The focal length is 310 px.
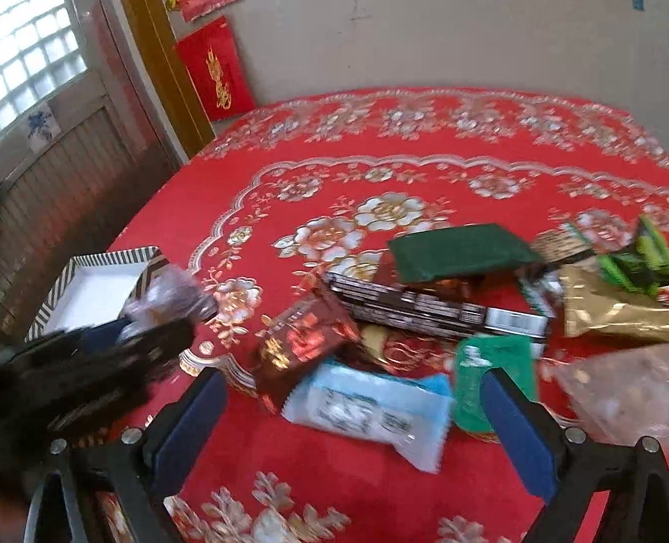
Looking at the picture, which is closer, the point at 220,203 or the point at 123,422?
the point at 123,422

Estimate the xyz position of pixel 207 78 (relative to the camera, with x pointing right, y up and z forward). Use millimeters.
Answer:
(-323, 479, 613)

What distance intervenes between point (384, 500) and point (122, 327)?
0.19m

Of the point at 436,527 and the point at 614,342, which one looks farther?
the point at 614,342

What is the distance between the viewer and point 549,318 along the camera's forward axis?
0.14 m

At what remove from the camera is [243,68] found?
1.895 ft

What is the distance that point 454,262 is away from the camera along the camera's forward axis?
0.17 metres

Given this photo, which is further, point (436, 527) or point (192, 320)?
point (192, 320)

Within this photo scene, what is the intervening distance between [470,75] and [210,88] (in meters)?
0.60

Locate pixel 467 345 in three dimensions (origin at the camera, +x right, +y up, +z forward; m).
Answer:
(0.072, -0.040, 0.152)

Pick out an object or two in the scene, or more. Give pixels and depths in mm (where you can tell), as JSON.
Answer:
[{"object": "green packet", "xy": [472, 385], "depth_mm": 137}, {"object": "box", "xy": [101, 283], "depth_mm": 314}, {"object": "light blue packet", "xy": [367, 408], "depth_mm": 140}, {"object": "gold packet", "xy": [633, 318]}, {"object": "brown-red packet", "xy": [302, 338], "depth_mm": 167}, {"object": "clear bag", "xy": [643, 393]}]

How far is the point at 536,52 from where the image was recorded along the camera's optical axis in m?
0.37

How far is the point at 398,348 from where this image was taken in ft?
0.55

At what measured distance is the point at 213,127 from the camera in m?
0.73

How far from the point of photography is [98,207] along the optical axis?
0.52 m

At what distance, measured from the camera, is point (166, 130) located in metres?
0.64

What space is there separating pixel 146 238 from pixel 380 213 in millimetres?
304

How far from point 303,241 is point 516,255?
171 millimetres
